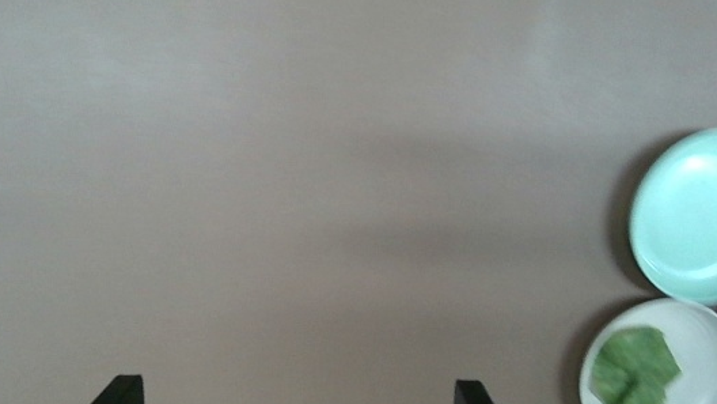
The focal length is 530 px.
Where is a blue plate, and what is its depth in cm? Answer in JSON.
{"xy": [698, 202], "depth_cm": 60.4}
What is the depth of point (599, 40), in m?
0.56
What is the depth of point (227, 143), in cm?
55.2
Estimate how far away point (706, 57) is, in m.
0.58
